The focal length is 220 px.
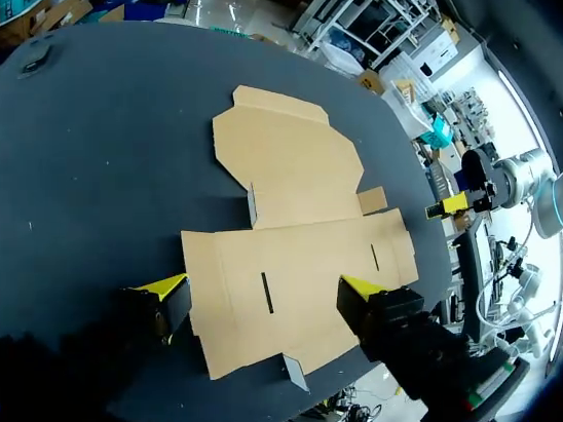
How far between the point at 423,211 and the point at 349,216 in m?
0.32

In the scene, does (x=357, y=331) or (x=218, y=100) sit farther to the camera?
(x=218, y=100)

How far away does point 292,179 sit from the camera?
0.28m

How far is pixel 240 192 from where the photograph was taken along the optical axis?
234 millimetres

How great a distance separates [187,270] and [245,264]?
0.205 feet

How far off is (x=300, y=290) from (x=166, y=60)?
0.38 metres

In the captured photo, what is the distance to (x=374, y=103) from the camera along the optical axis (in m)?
0.58

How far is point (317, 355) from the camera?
0.21m

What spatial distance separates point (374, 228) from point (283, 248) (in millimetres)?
180

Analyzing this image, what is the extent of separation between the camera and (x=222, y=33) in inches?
13.54

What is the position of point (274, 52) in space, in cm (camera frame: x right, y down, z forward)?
(-0.9, -36.2, 40.2)

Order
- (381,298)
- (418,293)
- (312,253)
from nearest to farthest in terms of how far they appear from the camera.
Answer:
(381,298), (312,253), (418,293)

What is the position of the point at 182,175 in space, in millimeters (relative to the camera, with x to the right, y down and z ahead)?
(-102, -37, 205)

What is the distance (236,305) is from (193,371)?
8.0 cm

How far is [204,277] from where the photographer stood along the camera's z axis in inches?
6.85

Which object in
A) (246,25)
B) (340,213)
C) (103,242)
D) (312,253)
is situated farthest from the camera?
(246,25)

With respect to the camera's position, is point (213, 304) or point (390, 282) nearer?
point (213, 304)

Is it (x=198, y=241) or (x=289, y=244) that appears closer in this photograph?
(x=198, y=241)

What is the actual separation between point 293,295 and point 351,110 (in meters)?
0.43

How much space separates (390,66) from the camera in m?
1.44

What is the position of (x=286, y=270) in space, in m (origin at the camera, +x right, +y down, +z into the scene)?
(0.005, 0.064, 0.228)

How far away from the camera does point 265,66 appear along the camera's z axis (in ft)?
1.17

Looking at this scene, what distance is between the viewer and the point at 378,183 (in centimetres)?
39.3
